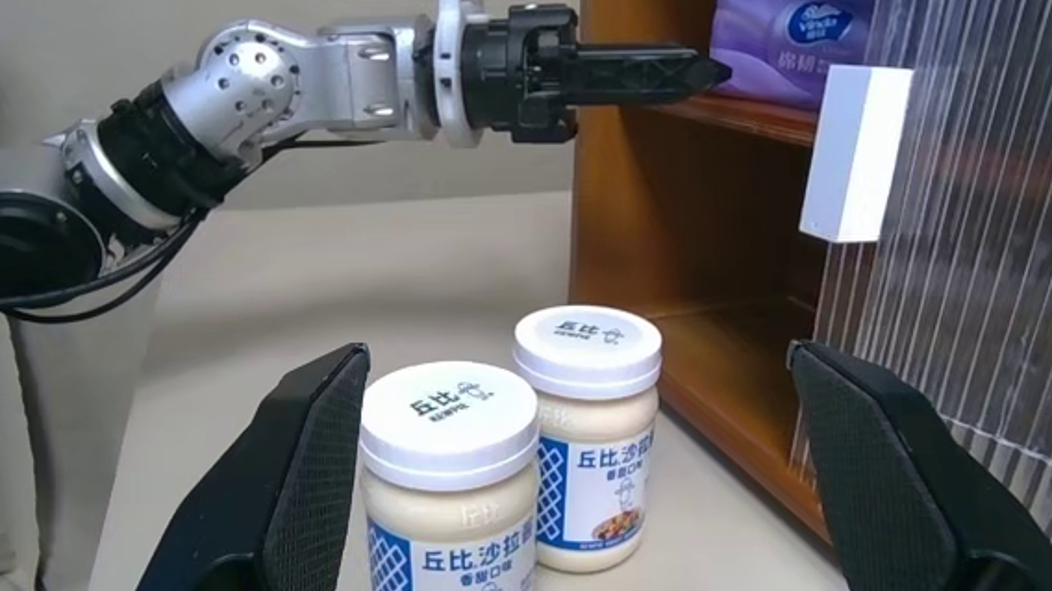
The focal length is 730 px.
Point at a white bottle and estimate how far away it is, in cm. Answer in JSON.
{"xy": [591, 362], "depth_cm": 24.7}
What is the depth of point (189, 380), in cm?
40.1
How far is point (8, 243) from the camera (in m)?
0.316
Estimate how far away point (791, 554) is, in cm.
28.6
